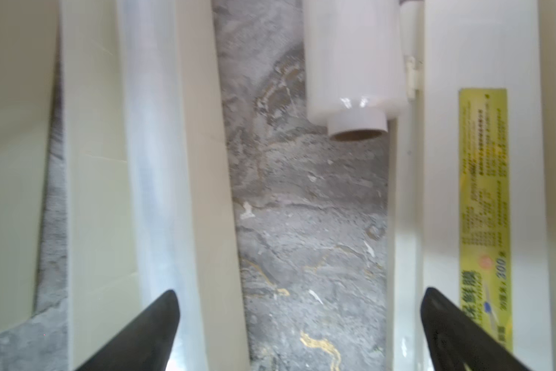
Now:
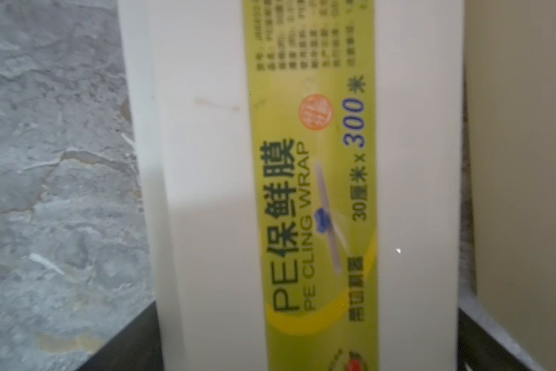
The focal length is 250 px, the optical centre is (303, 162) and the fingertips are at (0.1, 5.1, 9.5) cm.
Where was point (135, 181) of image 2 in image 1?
[365, 264]
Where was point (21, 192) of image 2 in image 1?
[313, 259]
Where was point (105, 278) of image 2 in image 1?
[341, 310]
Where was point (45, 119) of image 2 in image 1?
[332, 228]
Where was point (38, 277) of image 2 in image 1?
[310, 302]
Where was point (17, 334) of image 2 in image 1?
[292, 331]
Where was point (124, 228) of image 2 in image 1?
[356, 286]
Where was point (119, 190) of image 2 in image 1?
[357, 267]
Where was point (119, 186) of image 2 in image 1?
[358, 265]
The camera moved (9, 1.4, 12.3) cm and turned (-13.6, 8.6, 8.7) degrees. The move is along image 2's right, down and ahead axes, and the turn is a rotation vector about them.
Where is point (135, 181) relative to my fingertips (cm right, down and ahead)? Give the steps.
In image 1: (365, 264)
Lens distortion: small
Corrected for the turn = (365, 264) rotated by (13.6, -8.6, -8.7) degrees = (333, 191)
Disparity in x = 333 - 135 = 198 px
Pixels from centre = 333 - 303 = 30 px
Depth = (focal length * move right - pixels from centre * move ahead) / disparity = (250 * 9 - 30 * 12.3) / 198 = (2250 - 369) / 198 = 1881 / 198 = 9.5 cm
Right of the camera = (x - centre x) * depth / focal length = (135 - 303) * 9.5 / 250 = -6.4 cm
Down from the camera = (y - centre y) * depth / focal length = (181 - 162) * 9.5 / 250 = 0.7 cm
From the fingertips = (right, down, depth) - fingertips = (-6.4, 0.7, 9.5) - (0.1, 5.1, 9.5) = (-6.5, -4.4, 0.0) cm
Between the fingers? no
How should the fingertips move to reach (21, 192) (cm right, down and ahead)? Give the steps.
In image 1: (313, 259)
Lens distortion: small
Corrected for the turn = (313, 259) rotated by (13.6, -8.6, -8.7) degrees = (285, 196)
Disparity in x = 285 - 21 = 264 px
Pixels from centre = 285 - 303 = -18 px
Depth = (focal length * move right - pixels from centre * move ahead) / disparity = (250 * 9 - (-18) * 12.3) / 264 = (2250 - (-221.4)) / 264 = 2471.4 / 264 = 9.4 cm
Right of the camera = (x - centre x) * depth / focal length = (21 - 303) * 9.4 / 250 = -10.6 cm
Down from the camera = (y - centre y) * depth / focal length = (192 - 162) * 9.4 / 250 = 1.1 cm
From the fingertips = (right, down, depth) - fingertips = (-10.6, 1.1, 9.4) - (0.1, 5.1, 9.5) = (-10.7, -4.0, -0.1) cm
Between the fingers? no
